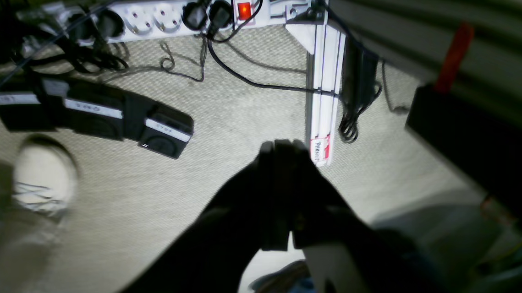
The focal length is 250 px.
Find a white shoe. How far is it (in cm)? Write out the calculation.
Location: (43, 176)
Edges: (34, 211), (56, 145)
Size in the image = √((56 - 34)² + (211 - 145)²) = 70 px
Actual size ≈ 15.7 cm
Distance = focal length × actual size / size in the image = 250 × 15.7 / 70 = 56.1 cm
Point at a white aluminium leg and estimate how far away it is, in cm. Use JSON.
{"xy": [325, 85], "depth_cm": 58.2}
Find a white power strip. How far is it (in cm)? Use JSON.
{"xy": [164, 16], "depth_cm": 37.6}
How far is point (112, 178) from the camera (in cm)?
65.7
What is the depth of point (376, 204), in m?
1.000
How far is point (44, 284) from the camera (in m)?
0.533
